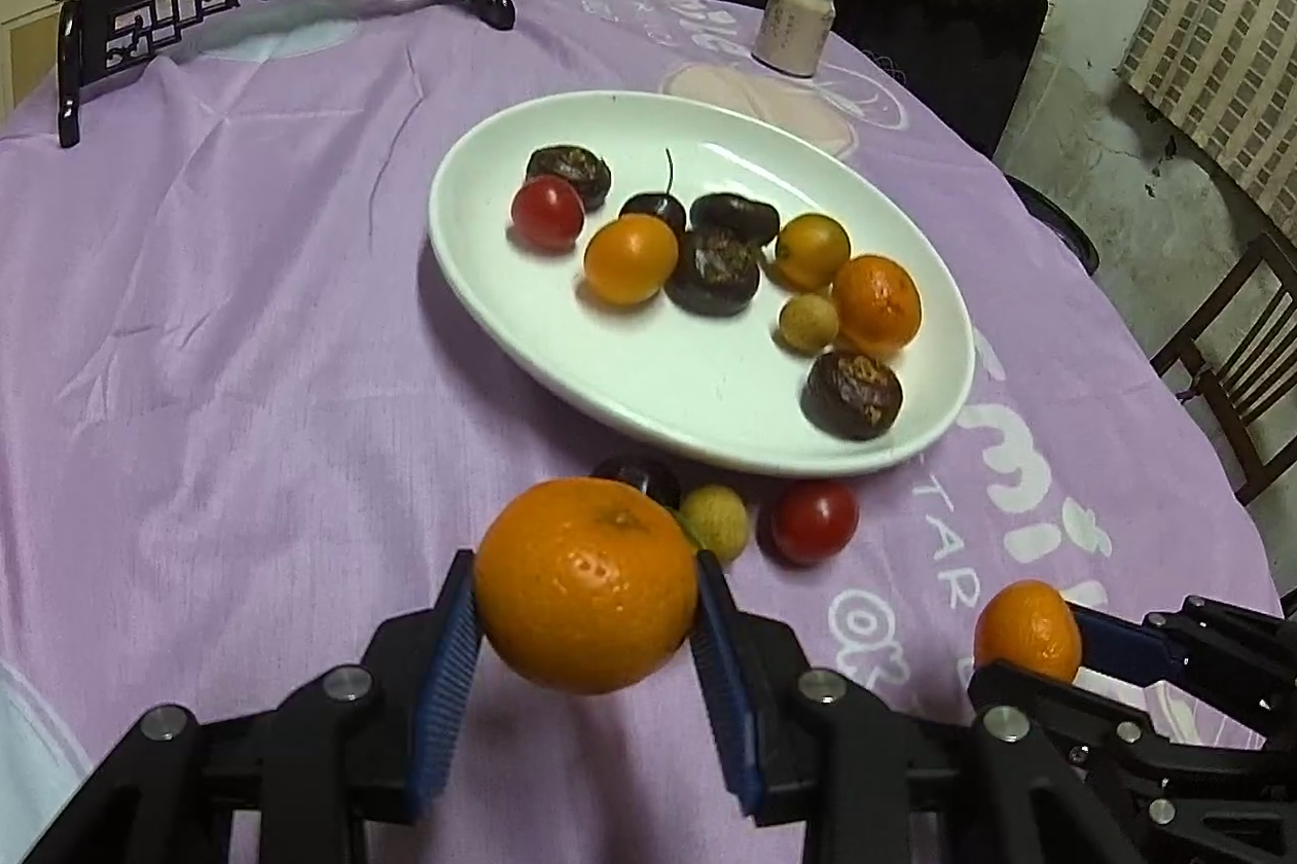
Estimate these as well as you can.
Set the gripper width for the orange mandarin: how wide is it? 0.038 m
